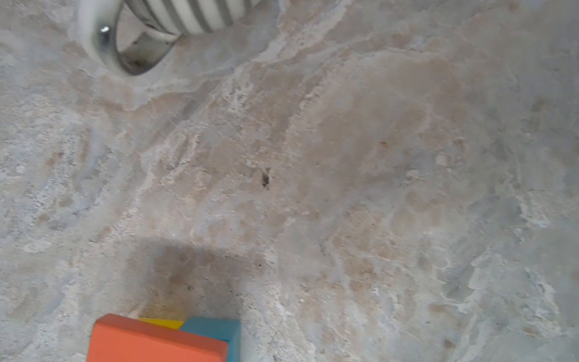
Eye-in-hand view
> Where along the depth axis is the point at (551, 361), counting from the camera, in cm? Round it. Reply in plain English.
The distance between the lens and the point at (551, 361) is 19 cm.
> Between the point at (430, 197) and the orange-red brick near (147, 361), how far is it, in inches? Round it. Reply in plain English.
Between the orange-red brick near (147, 361) and the point at (430, 197), the distance is 6 in.
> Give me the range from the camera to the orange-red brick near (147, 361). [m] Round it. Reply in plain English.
In this image, the depth of the orange-red brick near (147, 361) is roughly 0.14 m.
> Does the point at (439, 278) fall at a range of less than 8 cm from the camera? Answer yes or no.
No
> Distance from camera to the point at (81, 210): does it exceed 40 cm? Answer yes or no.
No
